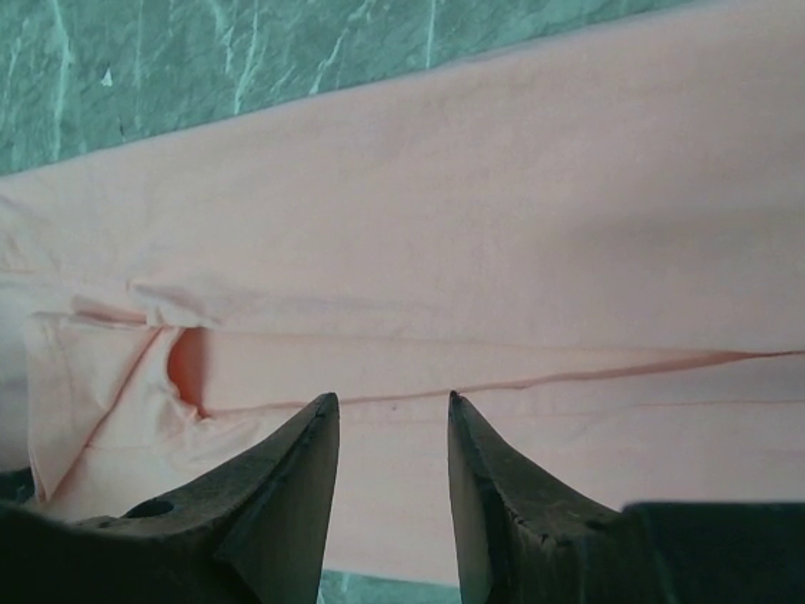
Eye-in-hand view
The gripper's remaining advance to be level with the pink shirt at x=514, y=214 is 106 millimetres.
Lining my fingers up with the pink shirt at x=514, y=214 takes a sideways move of 47 millimetres right.
